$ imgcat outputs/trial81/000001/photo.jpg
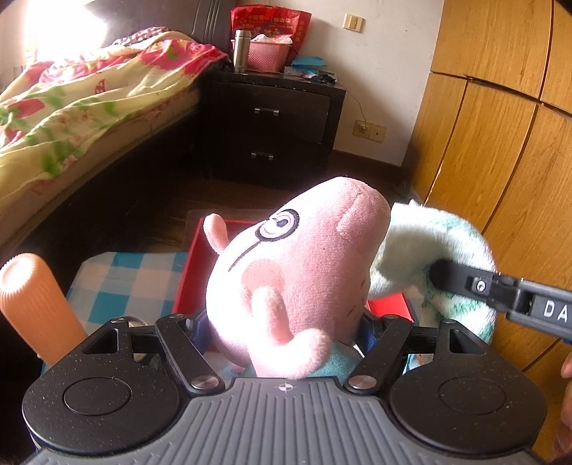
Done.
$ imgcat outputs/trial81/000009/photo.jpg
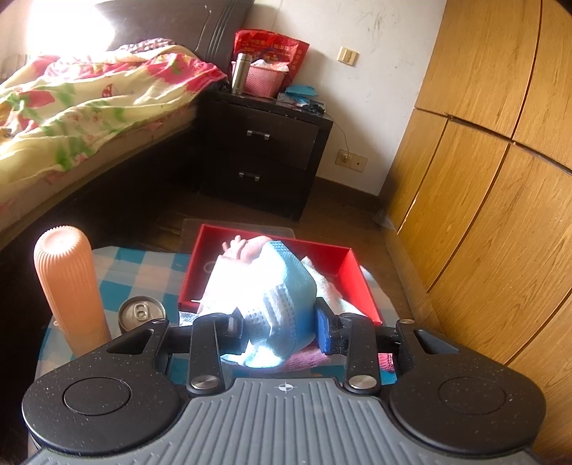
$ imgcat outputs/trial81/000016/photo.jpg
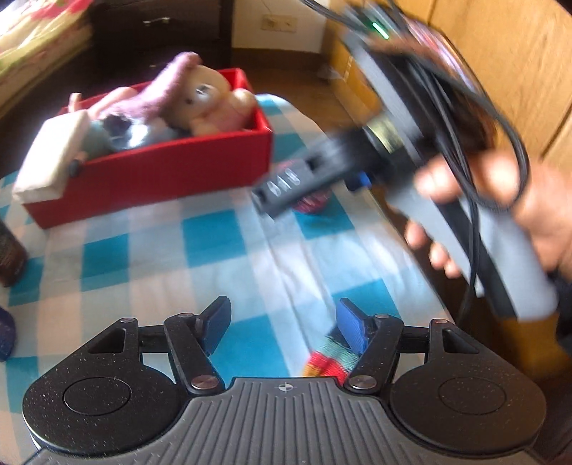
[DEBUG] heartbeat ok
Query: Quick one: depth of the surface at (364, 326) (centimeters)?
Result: 9.7
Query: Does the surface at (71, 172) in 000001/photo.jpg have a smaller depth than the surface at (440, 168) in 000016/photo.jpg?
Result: No.
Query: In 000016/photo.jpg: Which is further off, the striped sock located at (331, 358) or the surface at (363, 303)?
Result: surface at (363, 303)
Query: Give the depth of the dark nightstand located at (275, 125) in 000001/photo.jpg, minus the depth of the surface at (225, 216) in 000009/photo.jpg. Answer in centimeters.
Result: -15.4
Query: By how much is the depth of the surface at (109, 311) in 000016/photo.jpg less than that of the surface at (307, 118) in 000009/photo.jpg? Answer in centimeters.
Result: 77.5
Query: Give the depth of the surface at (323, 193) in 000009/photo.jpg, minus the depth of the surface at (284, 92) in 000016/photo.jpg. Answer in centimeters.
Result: 50.4
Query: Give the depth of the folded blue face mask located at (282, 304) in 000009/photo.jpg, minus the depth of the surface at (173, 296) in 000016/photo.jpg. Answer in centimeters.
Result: -9.1
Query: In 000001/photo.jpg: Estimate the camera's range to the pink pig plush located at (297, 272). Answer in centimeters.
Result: 9.3
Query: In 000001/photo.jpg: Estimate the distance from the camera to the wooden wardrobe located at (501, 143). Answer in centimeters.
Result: 54.3
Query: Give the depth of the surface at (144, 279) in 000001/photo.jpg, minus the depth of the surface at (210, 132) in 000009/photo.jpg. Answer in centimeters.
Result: -64.8
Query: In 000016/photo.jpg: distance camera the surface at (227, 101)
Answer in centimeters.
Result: 25.1
